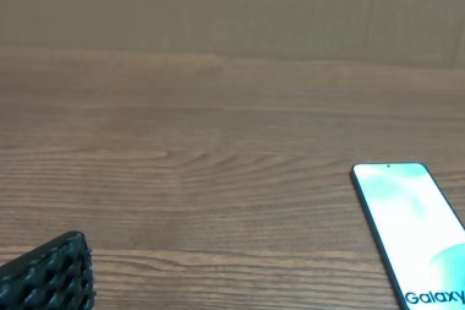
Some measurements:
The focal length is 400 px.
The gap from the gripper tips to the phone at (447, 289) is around 9.0 inches.
